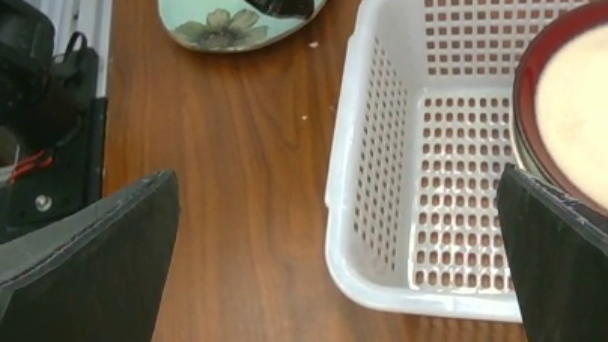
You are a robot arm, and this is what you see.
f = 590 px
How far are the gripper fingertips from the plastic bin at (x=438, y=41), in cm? 36.8 cm
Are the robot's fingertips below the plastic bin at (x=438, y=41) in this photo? yes
